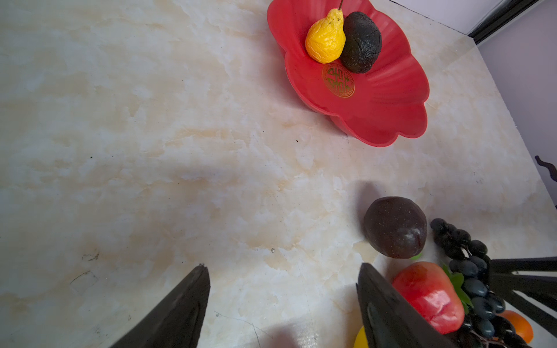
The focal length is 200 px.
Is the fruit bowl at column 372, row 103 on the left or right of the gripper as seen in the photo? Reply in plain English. Compared with the jaws, the fruit bowl is off to the right.
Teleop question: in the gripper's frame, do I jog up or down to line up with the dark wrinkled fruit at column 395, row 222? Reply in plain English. In the gripper's own frame, the vertical direction toward the dark wrinkled fruit at column 395, row 222 is down.
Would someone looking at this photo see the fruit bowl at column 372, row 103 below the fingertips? No.
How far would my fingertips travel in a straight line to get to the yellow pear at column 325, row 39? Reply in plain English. Straight-line range from the fingertips to the yellow pear at column 325, row 39: 27.1 cm.
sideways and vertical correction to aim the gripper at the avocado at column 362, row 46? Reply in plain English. Depth aside, aligning with the avocado at column 362, row 46 needs a move of 11.6 cm right and 10.6 cm up.
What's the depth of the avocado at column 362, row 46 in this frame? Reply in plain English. The estimated depth of the avocado at column 362, row 46 from the camera is 27.6 cm.
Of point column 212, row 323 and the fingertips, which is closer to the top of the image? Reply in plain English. The fingertips are nearer the top of the image than point column 212, row 323.
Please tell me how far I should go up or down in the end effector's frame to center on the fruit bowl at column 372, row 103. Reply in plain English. The up/down offset of the fruit bowl at column 372, row 103 from the tool axis, in the gripper's frame, is 3.3 cm up.
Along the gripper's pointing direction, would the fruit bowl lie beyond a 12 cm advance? yes
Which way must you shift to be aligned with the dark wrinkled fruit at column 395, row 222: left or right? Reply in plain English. Aligning the TCP with the dark wrinkled fruit at column 395, row 222 requires a shift to the right.
